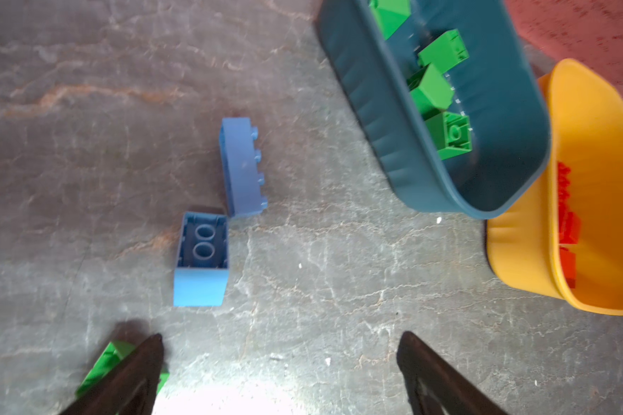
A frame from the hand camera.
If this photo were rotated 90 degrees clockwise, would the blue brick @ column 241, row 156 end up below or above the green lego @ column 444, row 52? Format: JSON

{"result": "above"}

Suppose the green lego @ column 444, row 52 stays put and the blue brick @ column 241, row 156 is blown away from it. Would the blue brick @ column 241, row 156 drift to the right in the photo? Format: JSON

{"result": "no"}

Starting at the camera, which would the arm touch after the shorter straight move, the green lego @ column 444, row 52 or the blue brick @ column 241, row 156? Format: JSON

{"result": "the blue brick"}

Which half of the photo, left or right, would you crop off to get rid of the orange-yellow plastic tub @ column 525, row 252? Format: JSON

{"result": "right"}

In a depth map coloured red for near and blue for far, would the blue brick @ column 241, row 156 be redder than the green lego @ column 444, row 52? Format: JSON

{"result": "yes"}

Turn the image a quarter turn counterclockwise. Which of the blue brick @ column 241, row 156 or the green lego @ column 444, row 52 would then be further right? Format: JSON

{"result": "the blue brick"}

